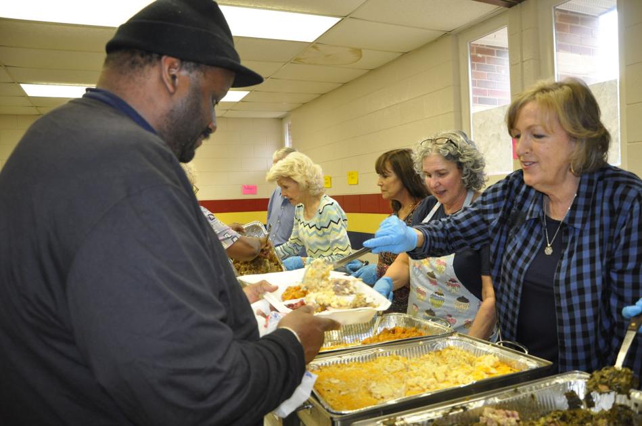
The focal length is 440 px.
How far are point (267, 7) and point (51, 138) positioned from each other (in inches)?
123

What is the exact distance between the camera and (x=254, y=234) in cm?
361

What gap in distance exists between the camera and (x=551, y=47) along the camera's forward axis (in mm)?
3430

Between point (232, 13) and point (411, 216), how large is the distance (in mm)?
2238

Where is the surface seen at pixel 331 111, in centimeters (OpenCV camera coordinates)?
(15, -152, 662)

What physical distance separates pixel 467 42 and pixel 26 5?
368 cm

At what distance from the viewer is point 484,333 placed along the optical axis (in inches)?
82.6

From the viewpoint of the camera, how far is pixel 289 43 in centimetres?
439

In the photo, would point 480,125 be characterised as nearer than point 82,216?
No

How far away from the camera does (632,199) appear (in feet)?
4.91

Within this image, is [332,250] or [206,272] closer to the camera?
[206,272]

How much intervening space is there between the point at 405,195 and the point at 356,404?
191cm

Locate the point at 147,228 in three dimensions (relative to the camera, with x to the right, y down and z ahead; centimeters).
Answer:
(-29, 3, 74)

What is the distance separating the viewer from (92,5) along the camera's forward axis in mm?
3348

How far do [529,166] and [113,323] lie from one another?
157 cm

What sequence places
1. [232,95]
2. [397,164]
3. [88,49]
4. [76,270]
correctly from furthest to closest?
[232,95]
[88,49]
[397,164]
[76,270]

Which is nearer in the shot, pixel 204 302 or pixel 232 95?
pixel 204 302

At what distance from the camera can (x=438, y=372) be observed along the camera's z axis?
1588mm

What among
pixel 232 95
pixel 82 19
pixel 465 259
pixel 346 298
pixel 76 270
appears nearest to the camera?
pixel 76 270

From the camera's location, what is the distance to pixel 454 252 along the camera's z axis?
2.15 meters

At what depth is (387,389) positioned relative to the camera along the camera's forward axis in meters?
1.49

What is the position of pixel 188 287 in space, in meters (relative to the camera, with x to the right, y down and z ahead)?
(-0.23, 0.13, 0.77)

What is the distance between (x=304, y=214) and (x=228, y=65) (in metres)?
2.93
